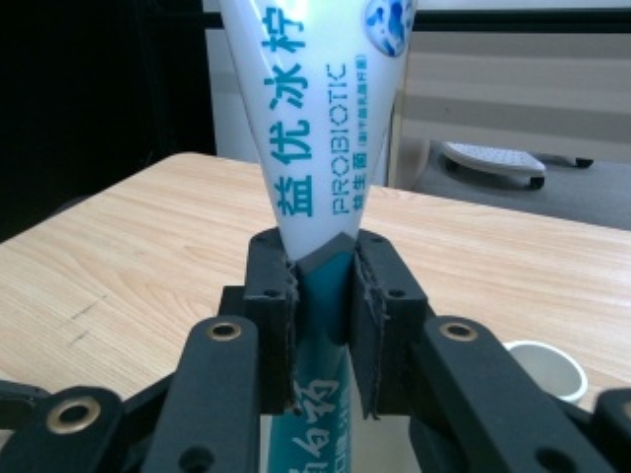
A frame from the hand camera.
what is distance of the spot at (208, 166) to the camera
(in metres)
0.511
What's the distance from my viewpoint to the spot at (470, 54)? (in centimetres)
121.1
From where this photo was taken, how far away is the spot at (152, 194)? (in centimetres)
44.9
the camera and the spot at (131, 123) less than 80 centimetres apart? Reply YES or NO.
NO.
